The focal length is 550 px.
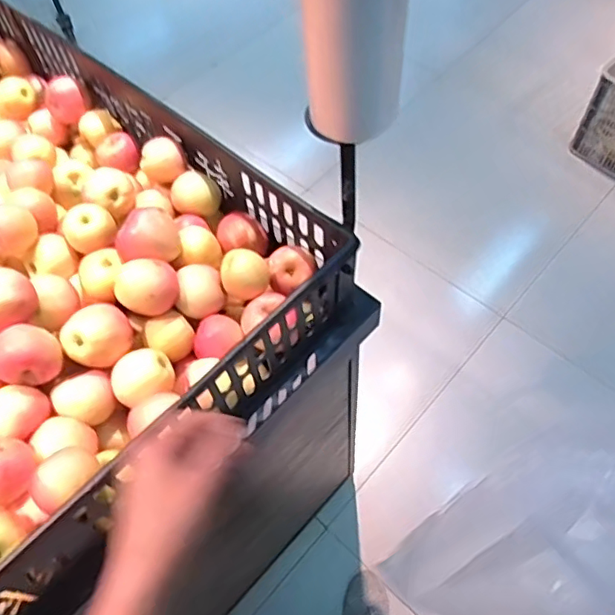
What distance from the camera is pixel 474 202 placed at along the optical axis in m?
1.948

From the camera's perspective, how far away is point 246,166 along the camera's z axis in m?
0.683

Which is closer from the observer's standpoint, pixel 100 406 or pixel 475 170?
pixel 100 406

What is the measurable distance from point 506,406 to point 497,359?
128 mm

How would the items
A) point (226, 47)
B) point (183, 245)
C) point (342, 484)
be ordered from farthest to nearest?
point (226, 47), point (342, 484), point (183, 245)

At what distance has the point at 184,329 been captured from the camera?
649mm

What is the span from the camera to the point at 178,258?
2.199 ft

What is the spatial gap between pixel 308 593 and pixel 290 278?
0.973 metres

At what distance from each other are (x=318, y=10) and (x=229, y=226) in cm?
30.7

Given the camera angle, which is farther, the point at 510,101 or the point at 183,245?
the point at 510,101

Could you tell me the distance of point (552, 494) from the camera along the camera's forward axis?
417 millimetres

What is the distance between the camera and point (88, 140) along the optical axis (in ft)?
2.828

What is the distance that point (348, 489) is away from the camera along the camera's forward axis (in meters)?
1.349

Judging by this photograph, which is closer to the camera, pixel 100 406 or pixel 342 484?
pixel 100 406

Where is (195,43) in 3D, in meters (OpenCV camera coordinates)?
(-0.522, -1.233, 2.591)

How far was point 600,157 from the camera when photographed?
177.4 cm

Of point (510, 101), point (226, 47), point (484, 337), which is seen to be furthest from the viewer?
point (226, 47)

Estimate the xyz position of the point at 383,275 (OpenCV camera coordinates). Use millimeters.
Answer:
(233, -96, 1695)

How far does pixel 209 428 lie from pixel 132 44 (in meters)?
2.652

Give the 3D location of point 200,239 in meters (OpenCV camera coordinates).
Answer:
(-0.132, -0.084, 0.685)

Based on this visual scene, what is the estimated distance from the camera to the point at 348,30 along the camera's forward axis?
0.483 m

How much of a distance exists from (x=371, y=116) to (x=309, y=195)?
52.71 inches

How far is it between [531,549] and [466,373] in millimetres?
1115
